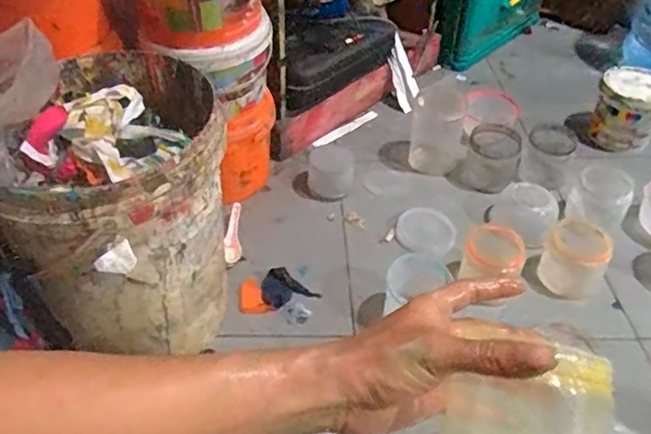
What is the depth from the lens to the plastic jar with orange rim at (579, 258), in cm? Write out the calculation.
Opposite edges: (591, 223), (557, 296)
True span across the line of sight ≈ 12.6 cm
Apparent span = √((591 - 557)² + (296 - 223)²) = 81 px
Focal length ≈ 560 px
Distance from the camera = focal length × true span / apparent span = 560 × 12.6 / 81 = 87.1 cm
